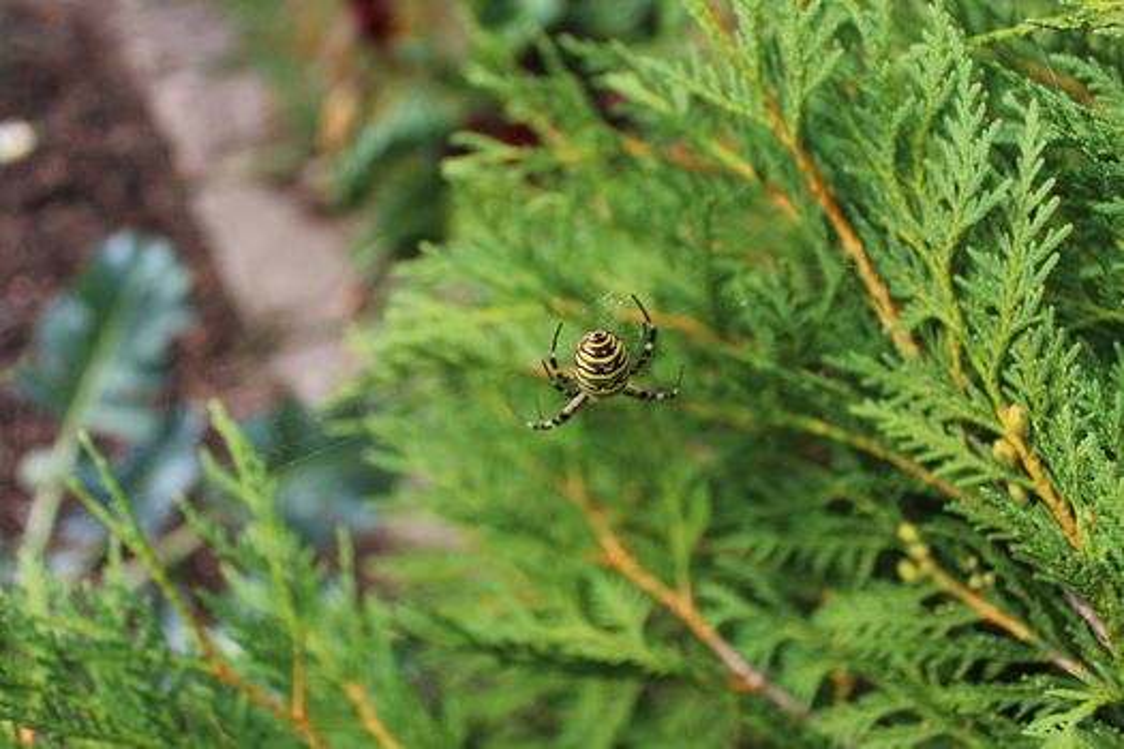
* **the wasp spider depth from viewpoint:** 17.5 inches
